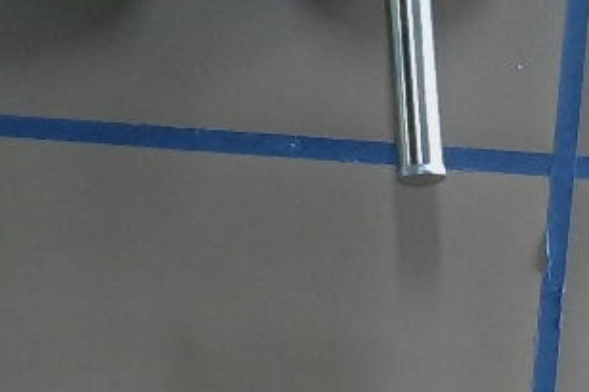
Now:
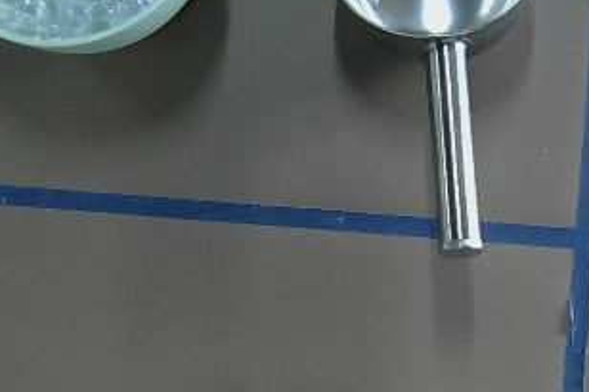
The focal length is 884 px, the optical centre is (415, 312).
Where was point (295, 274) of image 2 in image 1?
[244, 206]
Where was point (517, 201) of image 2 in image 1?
[489, 123]
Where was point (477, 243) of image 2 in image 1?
[439, 169]
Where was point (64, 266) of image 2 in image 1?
out of view
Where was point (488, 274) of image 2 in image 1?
[456, 205]
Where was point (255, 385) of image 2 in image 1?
[202, 328]
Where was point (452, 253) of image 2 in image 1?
[412, 180]
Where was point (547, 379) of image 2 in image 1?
[521, 320]
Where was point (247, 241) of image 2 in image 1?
[190, 170]
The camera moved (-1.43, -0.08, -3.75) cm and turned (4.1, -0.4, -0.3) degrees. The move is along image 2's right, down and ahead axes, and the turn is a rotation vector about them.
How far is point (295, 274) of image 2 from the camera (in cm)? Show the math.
Same point in image 1: (244, 206)
Lens distortion: small
Without the rotation = (244, 206) rotated by (-4.1, 0.4, 0.3) degrees = (252, 269)
Parallax in x = 252 - 295 = -43 px
Pixels from centre = 252 - 415 = -163 px
Depth = (focal length · move right - pixels from centre · move ahead) / parallax = (884 · (-1.43) - (-163) · (-3.75)) / (-43) = (-1264.12 - 611.25) / (-43) = -1875.37 / (-43) = 43.6 cm
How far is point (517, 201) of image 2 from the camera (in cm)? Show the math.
Same point in image 1: (489, 123)
Lens distortion: small
Without the rotation = (489, 123) rotated by (-4.1, 0.4, 0.3) degrees = (495, 189)
Parallax in x = 495 - 517 = -22 px
Pixels from centre = 495 - 415 = 80 px
Depth = (focal length · move right - pixels from centre · move ahead) / parallax = (884 · (-1.43) - 80 · (-3.75)) / (-22) = (-1264.12 - (-300)) / (-22) = -964.12 / (-22) = 43.8 cm
